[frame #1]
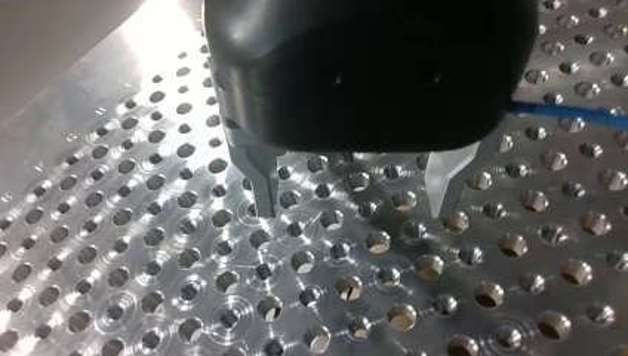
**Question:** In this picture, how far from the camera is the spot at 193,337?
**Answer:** About 6 inches

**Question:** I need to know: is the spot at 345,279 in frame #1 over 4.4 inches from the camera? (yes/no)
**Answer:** Yes

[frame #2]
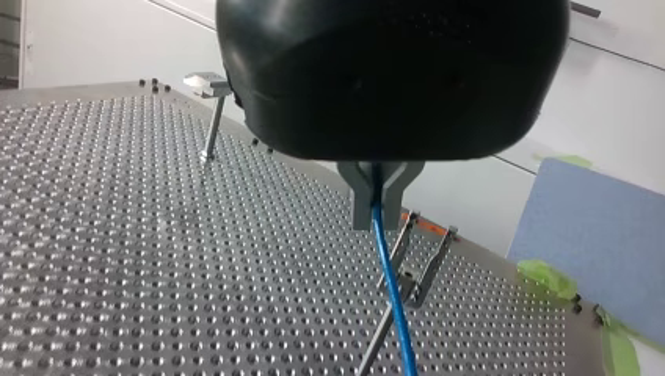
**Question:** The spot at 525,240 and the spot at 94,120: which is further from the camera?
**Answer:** The spot at 525,240

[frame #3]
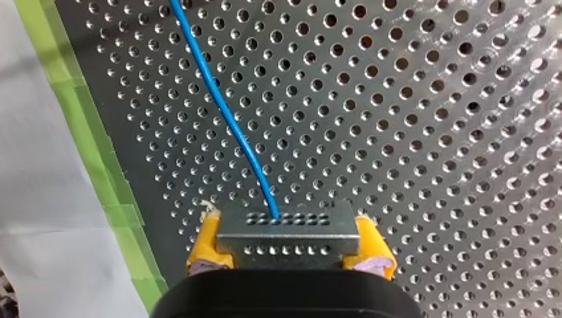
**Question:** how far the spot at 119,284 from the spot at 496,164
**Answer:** About 16 inches

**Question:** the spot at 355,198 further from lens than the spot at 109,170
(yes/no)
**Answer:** No

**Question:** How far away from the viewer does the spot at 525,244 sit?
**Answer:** About 12 inches

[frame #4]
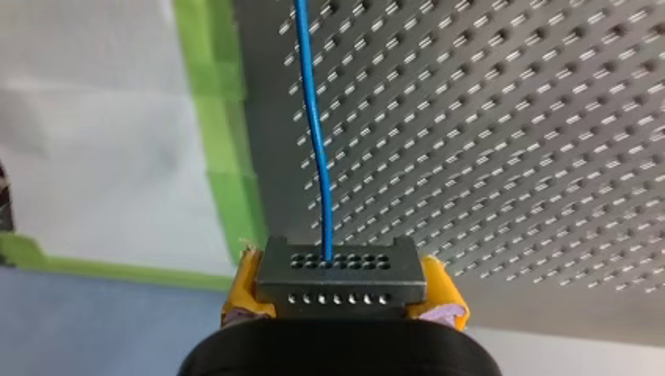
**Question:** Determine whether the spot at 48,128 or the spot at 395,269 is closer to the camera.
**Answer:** The spot at 395,269

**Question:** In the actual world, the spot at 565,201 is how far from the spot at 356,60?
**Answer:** About 7 inches

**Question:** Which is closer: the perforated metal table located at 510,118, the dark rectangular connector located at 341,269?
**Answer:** The dark rectangular connector

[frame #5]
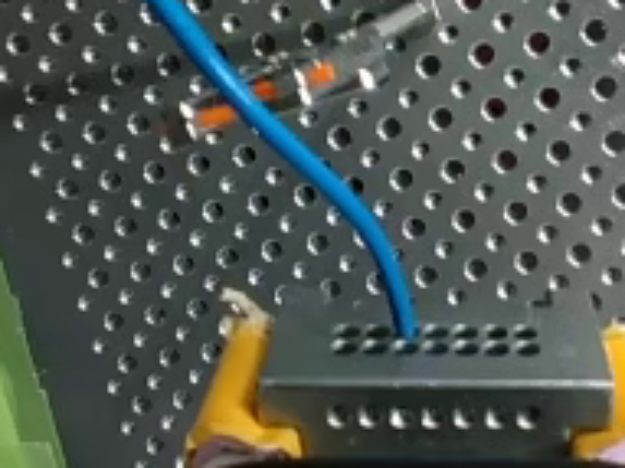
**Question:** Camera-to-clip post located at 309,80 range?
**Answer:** About 8 inches

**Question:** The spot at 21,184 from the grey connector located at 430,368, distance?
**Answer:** About 13 inches

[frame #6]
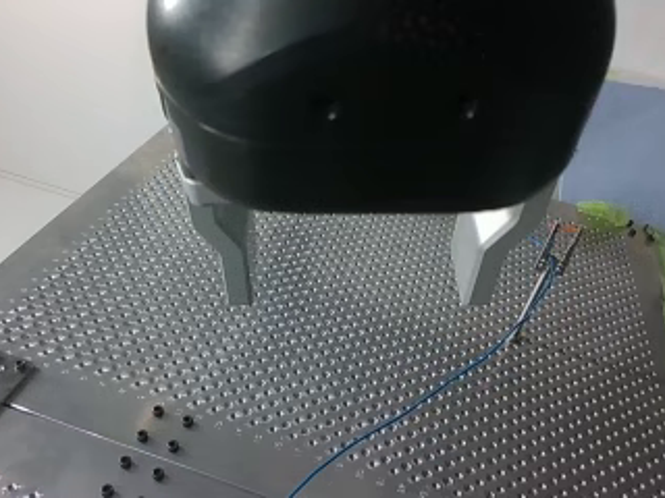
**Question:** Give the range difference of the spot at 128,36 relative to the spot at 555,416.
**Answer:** About 37 inches

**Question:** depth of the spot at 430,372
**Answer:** About 28 inches

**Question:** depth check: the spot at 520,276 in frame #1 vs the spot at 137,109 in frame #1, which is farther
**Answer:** The spot at 137,109 in frame #1

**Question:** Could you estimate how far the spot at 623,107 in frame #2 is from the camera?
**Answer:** About 46 inches

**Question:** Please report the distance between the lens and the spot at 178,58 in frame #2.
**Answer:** About 55 inches

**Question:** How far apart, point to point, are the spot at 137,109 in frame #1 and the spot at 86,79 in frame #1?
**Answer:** About 2 inches

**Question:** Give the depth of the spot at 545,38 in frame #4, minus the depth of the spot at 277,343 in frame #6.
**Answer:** -17 inches

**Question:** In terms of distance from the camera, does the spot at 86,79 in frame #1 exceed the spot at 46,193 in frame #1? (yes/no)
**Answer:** Yes

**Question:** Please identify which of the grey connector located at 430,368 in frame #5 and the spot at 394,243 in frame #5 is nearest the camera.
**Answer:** The grey connector located at 430,368 in frame #5

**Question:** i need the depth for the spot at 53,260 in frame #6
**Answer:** About 29 inches

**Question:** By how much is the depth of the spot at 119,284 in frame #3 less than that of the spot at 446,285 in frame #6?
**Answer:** 15 inches

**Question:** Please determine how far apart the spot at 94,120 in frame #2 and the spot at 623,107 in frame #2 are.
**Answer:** About 45 inches

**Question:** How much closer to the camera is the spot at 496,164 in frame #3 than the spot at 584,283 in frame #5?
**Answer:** 3 inches

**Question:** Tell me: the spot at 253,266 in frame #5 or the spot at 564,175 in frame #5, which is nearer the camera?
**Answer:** The spot at 564,175 in frame #5

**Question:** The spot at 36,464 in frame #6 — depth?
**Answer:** About 20 inches

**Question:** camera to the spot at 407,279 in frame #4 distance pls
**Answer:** About 4 inches

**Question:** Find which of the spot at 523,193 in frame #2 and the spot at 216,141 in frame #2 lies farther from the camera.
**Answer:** The spot at 523,193 in frame #2

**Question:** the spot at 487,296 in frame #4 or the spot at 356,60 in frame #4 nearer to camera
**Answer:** The spot at 356,60 in frame #4

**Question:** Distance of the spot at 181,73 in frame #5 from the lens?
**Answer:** About 15 inches

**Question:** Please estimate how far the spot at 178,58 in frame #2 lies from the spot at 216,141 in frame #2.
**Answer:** About 32 inches

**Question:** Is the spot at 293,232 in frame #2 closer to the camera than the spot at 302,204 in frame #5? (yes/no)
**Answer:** No

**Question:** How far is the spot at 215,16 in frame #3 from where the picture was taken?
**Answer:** About 12 inches

